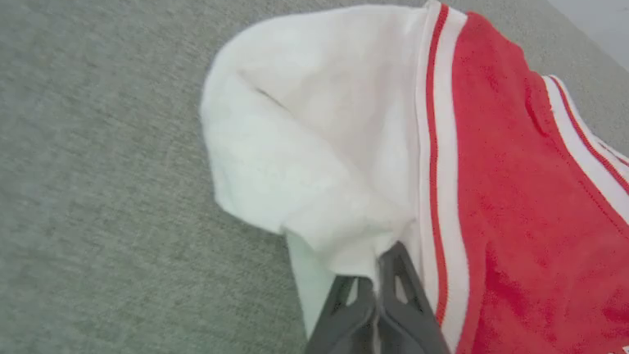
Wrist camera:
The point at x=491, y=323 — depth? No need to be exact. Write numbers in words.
Twelve centimetres
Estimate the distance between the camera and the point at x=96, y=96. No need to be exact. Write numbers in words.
Twelve centimetres
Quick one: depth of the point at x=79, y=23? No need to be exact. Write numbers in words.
Thirteen centimetres
